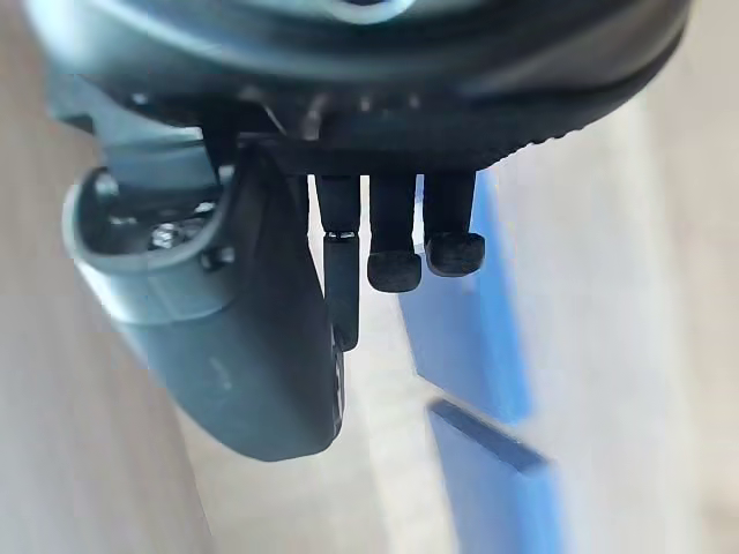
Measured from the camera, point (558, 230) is 24.6 cm away.
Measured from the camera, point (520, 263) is 29.0 cm away.
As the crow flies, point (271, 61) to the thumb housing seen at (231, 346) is 4.4 cm.
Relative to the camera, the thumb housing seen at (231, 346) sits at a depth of 6.1 cm.
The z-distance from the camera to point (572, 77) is 5.1 cm.
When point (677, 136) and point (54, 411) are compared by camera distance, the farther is point (54, 411).
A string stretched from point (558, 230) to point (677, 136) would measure 8.4 cm.
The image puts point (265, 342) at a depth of 6.5 cm.
